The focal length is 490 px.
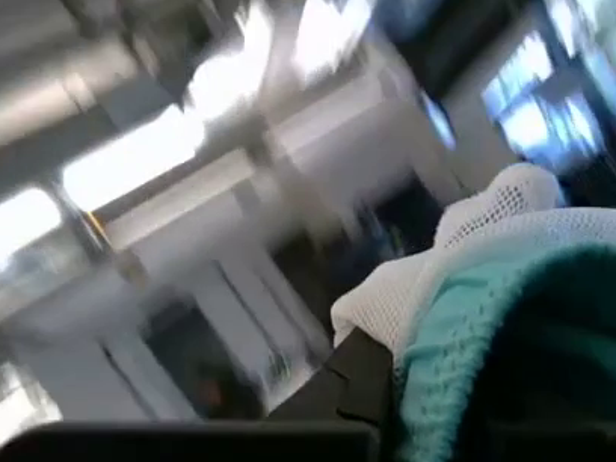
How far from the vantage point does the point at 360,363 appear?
0.246 ft

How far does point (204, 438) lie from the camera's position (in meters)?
0.04

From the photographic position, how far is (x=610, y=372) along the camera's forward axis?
8.2 centimetres

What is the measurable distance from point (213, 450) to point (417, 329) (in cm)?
4.7

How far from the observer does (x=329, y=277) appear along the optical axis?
354.3 centimetres

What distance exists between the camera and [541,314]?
3.39 inches

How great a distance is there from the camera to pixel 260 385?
340.9 centimetres

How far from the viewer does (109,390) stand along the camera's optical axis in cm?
344.8

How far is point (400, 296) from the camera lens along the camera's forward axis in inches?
3.33

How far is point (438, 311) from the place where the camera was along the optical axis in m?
0.07

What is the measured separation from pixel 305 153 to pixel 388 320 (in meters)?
3.65

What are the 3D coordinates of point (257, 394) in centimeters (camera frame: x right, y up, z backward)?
(-34.3, -113.5, -339.7)

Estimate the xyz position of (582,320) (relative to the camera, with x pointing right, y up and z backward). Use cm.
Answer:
(5.1, -1.7, -8.6)

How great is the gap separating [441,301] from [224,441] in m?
0.05

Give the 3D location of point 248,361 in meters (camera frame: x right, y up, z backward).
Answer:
(-0.409, -0.916, -3.452)
